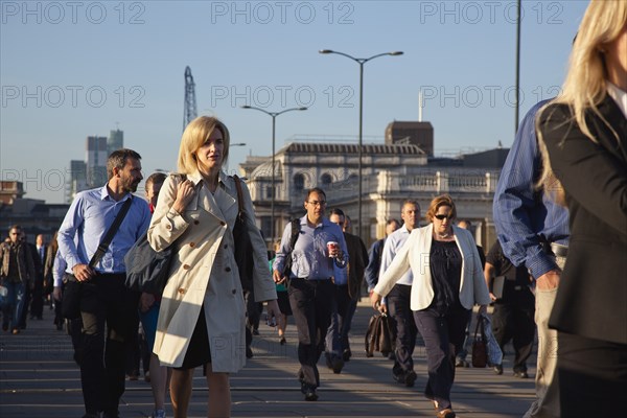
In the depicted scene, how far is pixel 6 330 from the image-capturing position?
2617cm

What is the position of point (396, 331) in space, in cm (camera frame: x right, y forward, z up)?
(93, 1548, -137)

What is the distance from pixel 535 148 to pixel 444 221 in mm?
5589

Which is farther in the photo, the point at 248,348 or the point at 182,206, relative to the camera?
the point at 248,348

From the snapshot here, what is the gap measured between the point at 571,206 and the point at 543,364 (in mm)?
2591

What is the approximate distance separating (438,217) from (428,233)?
0.16 m

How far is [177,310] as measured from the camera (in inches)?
307

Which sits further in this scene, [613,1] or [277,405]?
[277,405]

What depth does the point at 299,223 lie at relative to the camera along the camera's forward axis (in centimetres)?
1488

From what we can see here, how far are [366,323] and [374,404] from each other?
757 inches

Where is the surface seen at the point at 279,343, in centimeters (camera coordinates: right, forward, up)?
(-54, 2197, -212)

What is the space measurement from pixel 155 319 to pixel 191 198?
2.36m

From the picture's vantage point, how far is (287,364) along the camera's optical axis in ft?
56.1

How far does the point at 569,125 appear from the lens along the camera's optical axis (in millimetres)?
4070

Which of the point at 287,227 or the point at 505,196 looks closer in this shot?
the point at 505,196

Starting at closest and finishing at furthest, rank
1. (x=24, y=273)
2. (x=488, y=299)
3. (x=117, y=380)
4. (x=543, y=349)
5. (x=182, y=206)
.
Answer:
(x=543, y=349) < (x=182, y=206) < (x=117, y=380) < (x=488, y=299) < (x=24, y=273)

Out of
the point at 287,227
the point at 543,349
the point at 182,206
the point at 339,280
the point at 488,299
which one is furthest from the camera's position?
the point at 339,280

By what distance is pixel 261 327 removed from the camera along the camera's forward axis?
27.7 metres

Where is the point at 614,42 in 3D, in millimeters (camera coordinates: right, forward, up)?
(872, 4020, 482)

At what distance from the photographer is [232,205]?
800cm

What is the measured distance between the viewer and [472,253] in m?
12.1

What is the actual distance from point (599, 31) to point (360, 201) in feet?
188

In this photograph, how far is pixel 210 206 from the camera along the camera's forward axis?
7.88 meters
